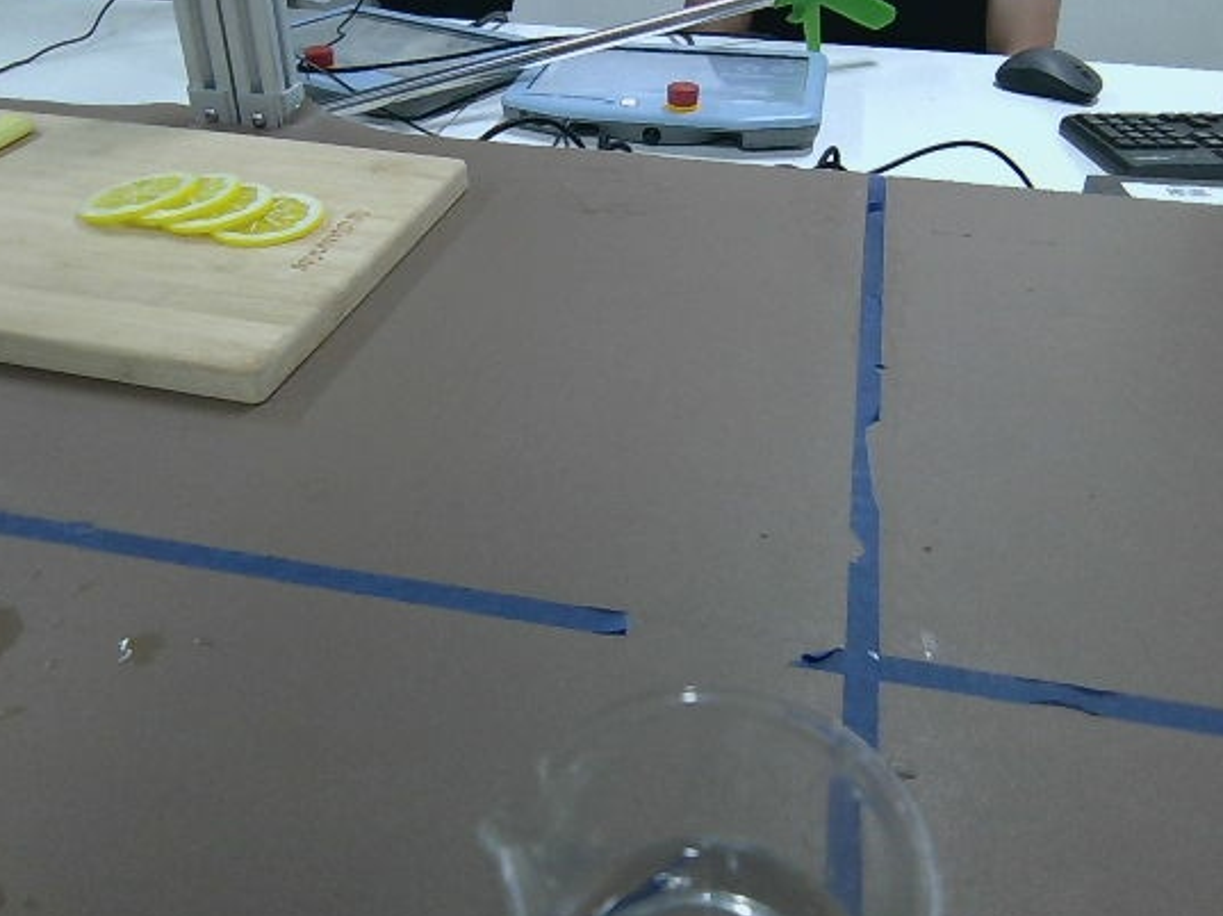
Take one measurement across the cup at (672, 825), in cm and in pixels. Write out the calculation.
Real size ≈ 11.2 cm
Opposite edges: (481, 825), (923, 825)
Apparent size = 923 − 481 = 442 px
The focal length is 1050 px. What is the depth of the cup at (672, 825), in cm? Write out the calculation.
Depth = focal length × real size / apparent size = 1050 × 11.2 / 442 = 26.6 cm
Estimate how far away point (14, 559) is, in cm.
34.6
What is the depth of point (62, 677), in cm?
30.5
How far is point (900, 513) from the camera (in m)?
0.37
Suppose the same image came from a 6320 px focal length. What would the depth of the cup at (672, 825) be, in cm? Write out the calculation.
Depth = focal length × real size / apparent size = 6320 × 11.2 / 442 = 160.1 cm
